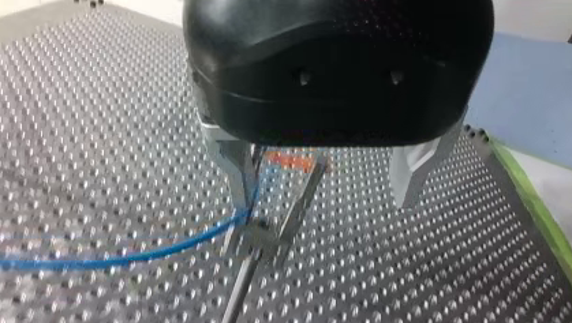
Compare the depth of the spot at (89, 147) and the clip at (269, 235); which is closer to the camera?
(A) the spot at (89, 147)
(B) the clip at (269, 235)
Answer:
(B) the clip at (269, 235)
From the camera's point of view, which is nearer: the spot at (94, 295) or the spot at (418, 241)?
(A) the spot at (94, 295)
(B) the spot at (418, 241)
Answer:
(A) the spot at (94, 295)
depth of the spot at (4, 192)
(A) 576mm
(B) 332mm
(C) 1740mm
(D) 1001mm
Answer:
(B) 332mm
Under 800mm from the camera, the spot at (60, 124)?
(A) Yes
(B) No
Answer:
(A) Yes
